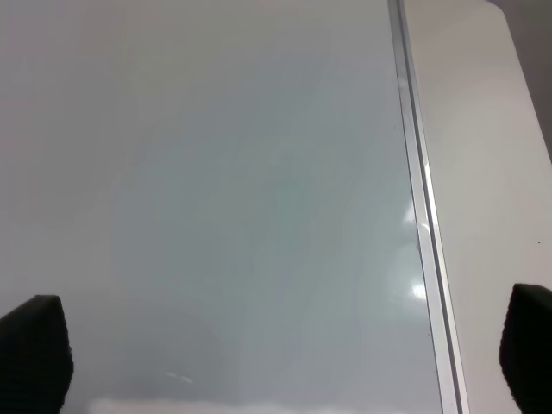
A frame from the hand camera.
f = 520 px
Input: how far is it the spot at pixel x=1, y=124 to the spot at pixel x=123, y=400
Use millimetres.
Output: 266
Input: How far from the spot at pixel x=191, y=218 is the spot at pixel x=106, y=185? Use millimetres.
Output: 77
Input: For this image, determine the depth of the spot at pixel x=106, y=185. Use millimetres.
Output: 439
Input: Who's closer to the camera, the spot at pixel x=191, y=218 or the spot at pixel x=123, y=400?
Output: spot at pixel x=123, y=400
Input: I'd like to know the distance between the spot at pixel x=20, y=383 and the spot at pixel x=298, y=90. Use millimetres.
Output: 458
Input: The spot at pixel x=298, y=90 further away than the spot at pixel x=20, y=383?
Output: Yes.
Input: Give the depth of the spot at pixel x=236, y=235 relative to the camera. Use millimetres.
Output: 428
